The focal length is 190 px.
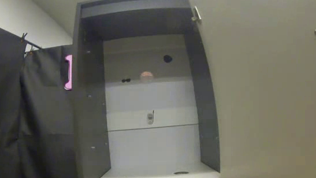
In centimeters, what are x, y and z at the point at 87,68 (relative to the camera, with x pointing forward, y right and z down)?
(53.9, -20.6, -7.8)

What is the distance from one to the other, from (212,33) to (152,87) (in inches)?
14.95

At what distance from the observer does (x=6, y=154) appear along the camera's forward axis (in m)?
0.711

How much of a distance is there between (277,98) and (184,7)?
45.1 centimetres

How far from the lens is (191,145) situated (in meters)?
0.669

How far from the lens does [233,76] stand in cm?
34.4

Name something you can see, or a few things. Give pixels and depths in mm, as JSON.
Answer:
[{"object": "cabinet", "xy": [148, 129], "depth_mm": 682}]

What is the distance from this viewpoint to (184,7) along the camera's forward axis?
542 millimetres

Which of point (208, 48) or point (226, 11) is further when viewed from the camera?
point (208, 48)

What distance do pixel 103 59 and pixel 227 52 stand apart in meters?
0.545

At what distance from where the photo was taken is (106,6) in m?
0.542

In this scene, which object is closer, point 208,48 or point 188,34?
point 208,48

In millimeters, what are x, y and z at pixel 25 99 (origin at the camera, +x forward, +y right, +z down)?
(940, -784, 29)

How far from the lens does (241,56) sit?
0.307 metres

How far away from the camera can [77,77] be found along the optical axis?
44.8 cm

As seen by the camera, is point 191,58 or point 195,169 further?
point 191,58

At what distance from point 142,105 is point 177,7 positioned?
42.3 centimetres

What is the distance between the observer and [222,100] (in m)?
0.397
